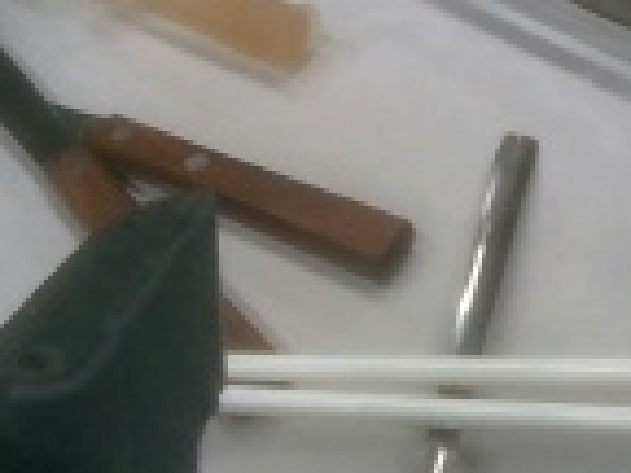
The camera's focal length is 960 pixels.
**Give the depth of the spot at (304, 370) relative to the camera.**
~210 millimetres.

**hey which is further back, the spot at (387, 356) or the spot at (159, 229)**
The spot at (387, 356).

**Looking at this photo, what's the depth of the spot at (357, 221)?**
~229 millimetres.

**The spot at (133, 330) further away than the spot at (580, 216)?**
Nope.

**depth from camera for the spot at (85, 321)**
~78 millimetres.

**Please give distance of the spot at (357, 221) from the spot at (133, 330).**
~153 millimetres.

